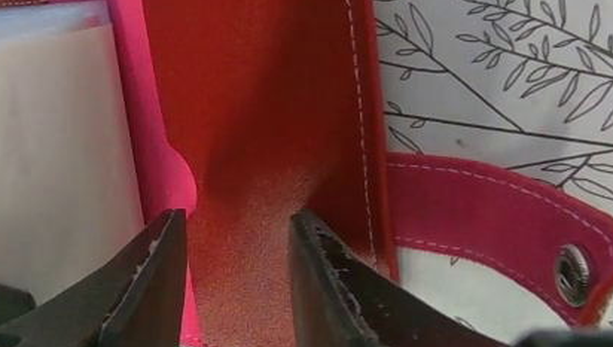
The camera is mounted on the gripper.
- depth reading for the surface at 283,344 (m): 0.170
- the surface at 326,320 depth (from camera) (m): 0.094
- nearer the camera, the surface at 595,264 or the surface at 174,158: surface at 595,264
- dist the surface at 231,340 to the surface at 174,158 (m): 0.054
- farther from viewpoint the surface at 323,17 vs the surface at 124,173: surface at 124,173
